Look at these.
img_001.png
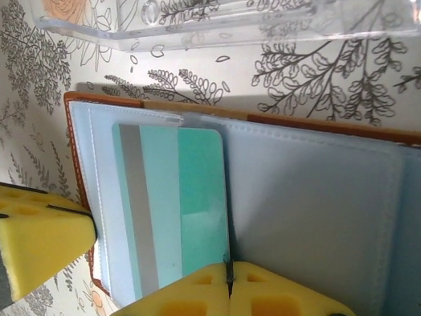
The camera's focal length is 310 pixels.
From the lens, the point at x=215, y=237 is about 0.095 m away.
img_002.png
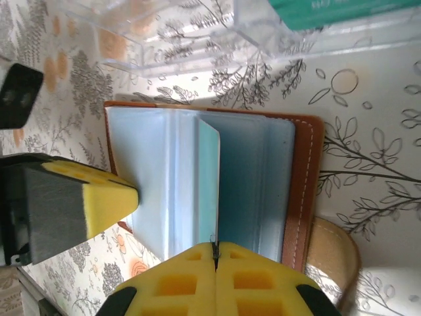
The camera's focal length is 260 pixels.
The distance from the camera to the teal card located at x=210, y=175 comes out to 0.123 m.
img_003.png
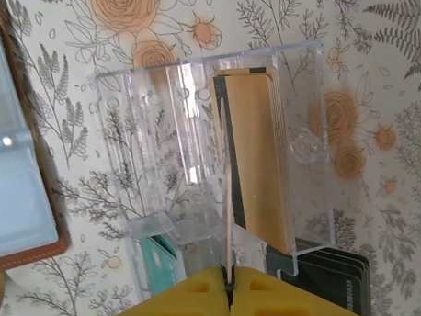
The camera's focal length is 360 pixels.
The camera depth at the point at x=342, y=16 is 0.259 m.
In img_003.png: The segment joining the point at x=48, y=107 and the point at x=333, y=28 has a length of 0.204 m.
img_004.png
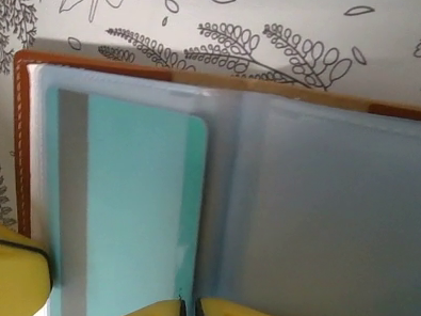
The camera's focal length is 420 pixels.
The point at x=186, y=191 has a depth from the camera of 0.090 m.
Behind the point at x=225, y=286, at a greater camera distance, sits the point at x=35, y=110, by 0.031 m.
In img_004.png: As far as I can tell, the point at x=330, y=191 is 0.073 m from the camera.
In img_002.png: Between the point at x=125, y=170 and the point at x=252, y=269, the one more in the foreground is the point at x=252, y=269.
